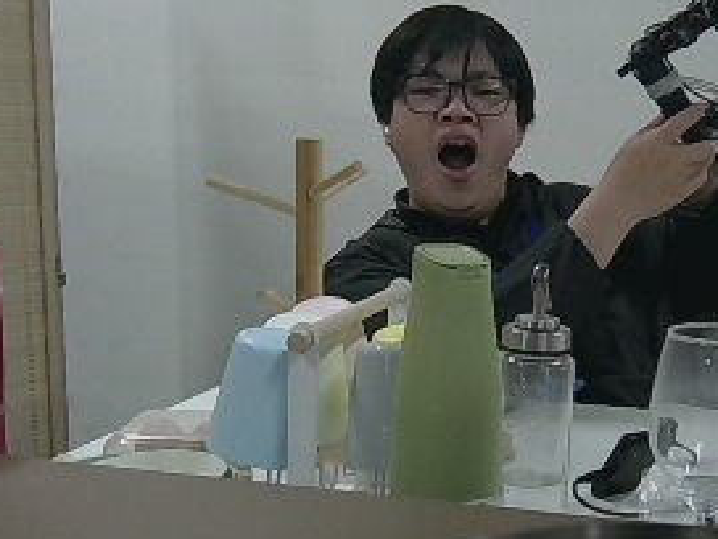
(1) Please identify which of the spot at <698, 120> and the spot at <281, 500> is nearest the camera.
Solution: The spot at <281, 500>
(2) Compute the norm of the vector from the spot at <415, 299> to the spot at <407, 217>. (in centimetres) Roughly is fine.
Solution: 76 cm
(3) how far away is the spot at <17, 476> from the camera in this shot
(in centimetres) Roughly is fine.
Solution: 73 cm
